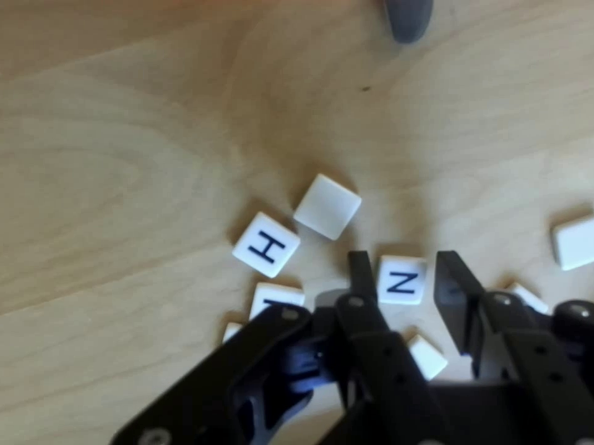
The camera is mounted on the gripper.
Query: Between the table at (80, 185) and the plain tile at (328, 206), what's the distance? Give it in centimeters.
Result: 8.5 centimeters.
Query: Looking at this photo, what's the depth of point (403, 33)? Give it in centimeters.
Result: 14.2 centimeters.
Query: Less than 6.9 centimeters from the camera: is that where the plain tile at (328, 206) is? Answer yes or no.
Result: No.
